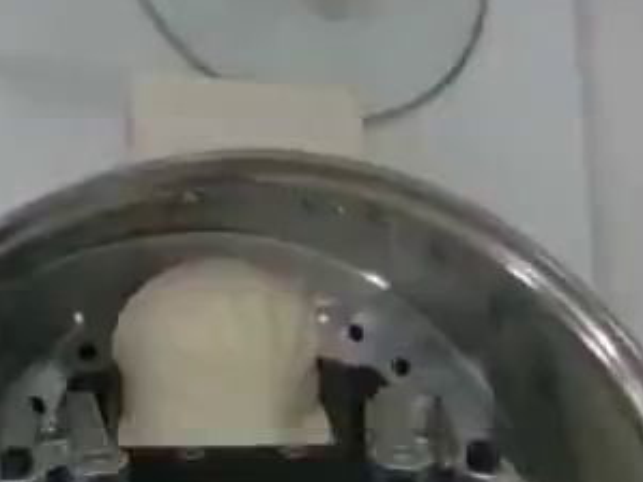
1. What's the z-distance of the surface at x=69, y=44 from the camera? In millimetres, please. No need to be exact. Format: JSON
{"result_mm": 403}
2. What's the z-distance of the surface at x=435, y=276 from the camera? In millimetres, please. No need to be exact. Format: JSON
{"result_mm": 244}
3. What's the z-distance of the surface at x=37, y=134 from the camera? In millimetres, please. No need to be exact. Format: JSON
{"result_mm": 382}
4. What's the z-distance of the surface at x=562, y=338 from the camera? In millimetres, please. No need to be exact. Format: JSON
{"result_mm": 235}
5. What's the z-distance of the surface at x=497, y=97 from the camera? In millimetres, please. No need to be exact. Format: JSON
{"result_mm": 530}
